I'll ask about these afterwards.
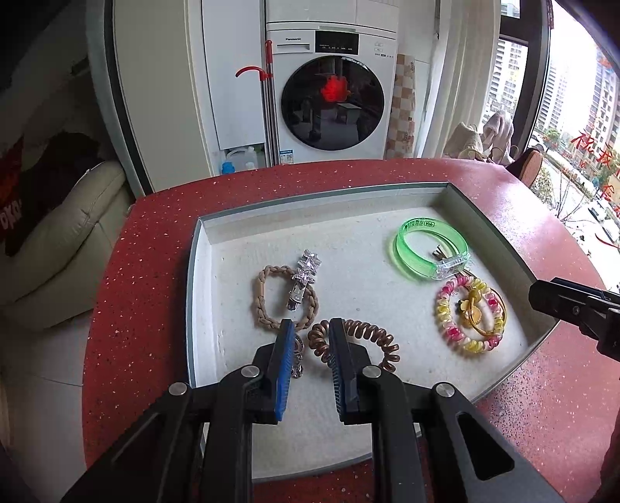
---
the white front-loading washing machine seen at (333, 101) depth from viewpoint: 91.0cm.
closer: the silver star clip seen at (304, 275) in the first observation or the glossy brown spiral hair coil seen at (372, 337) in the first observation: The glossy brown spiral hair coil.
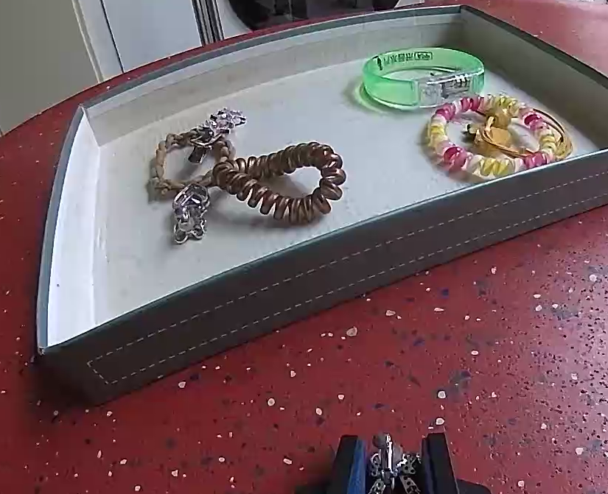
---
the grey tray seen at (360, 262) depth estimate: 15.1cm.
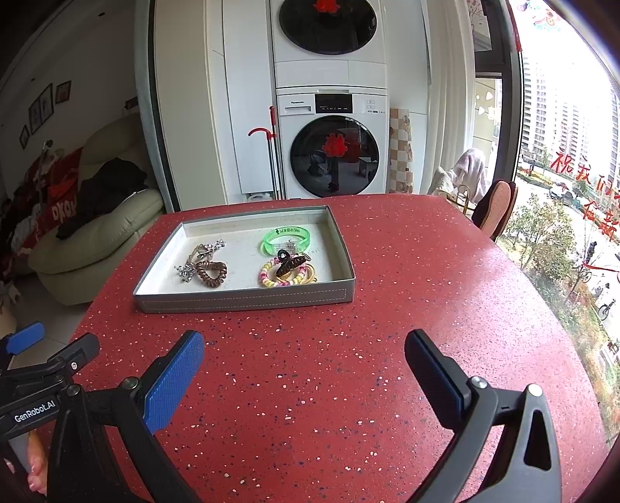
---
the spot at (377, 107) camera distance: 102.9cm.
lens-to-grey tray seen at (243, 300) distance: 26.8cm.
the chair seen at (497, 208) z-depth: 62.5cm.
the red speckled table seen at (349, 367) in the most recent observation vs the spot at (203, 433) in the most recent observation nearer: The spot at (203, 433) in the most recent observation.
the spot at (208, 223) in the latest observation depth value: 42.9cm.
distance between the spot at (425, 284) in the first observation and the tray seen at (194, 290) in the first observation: 18.8cm.
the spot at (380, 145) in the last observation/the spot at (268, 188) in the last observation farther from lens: The spot at (268, 188) in the last observation.
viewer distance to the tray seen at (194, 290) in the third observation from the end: 15.9cm.
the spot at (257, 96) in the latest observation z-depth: 101.5cm.
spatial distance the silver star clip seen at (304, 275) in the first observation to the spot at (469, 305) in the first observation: 14.3cm.
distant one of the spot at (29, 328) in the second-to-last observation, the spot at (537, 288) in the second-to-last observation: The spot at (29, 328) in the second-to-last observation.
